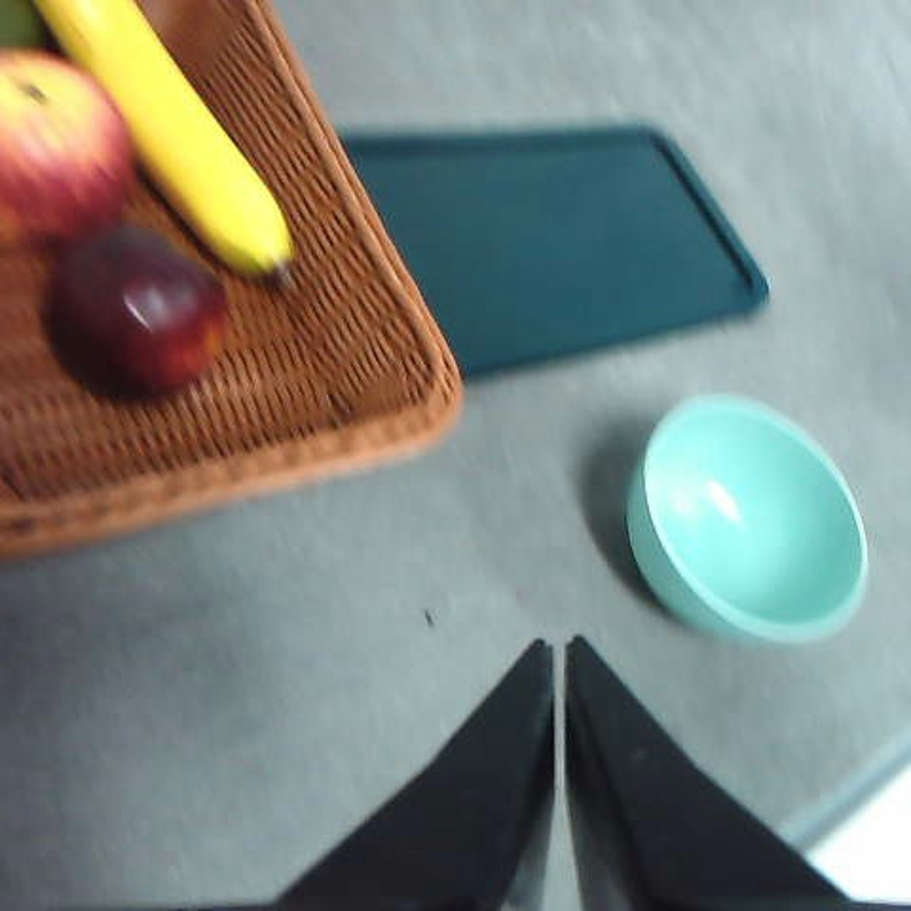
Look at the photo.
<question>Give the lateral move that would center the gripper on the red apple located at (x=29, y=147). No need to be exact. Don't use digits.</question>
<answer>one hundred ninety-one millimetres left</answer>
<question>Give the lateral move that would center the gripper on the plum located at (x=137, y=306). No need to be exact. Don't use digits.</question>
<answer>one hundred forty-nine millimetres left</answer>
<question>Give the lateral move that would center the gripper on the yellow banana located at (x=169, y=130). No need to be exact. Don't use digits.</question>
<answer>one hundred sixty-six millimetres left</answer>
